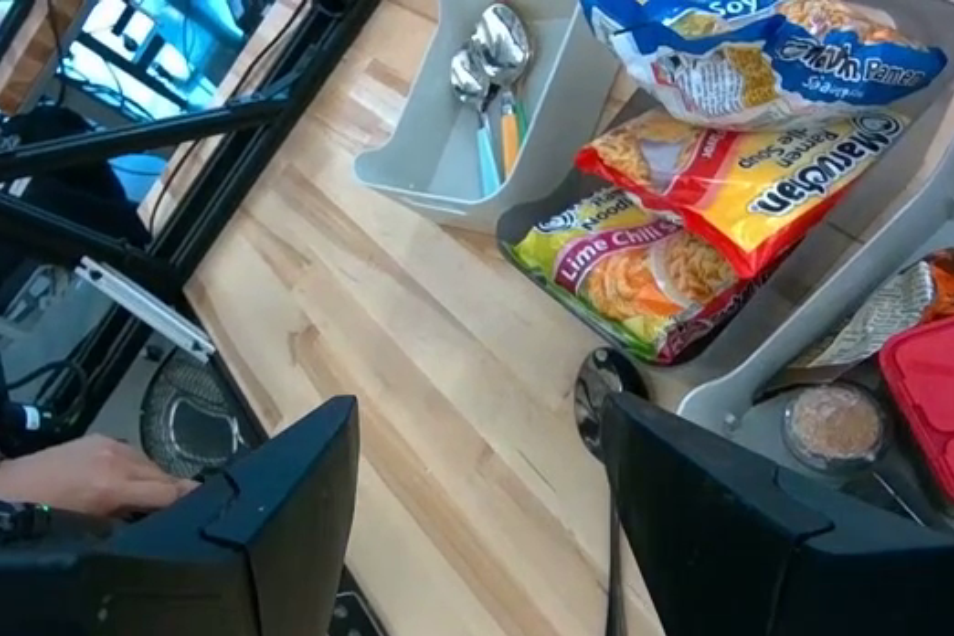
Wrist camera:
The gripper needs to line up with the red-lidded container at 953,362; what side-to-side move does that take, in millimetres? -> right by 174 millimetres
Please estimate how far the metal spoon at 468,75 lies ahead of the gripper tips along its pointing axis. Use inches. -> roughly 15.9 inches
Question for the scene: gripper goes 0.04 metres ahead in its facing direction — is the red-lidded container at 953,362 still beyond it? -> yes
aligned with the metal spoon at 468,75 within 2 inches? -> no
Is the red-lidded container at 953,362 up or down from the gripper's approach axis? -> down
